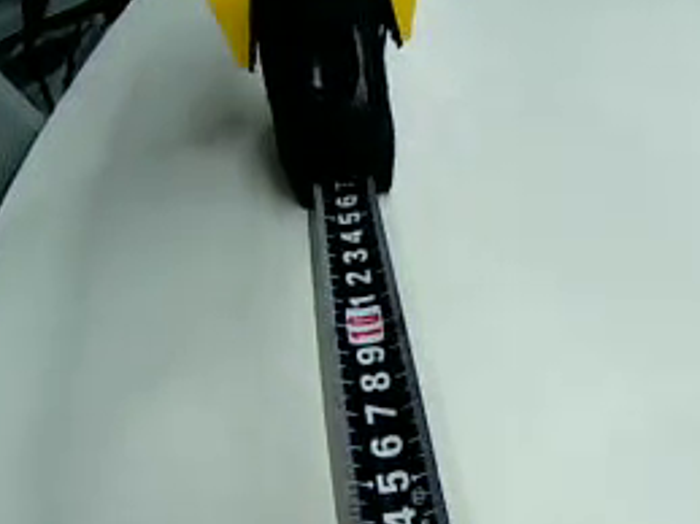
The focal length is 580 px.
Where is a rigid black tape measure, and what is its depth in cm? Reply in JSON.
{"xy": [385, 463], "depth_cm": 14.1}
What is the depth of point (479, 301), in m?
0.19
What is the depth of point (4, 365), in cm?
18.1
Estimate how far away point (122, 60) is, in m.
0.34
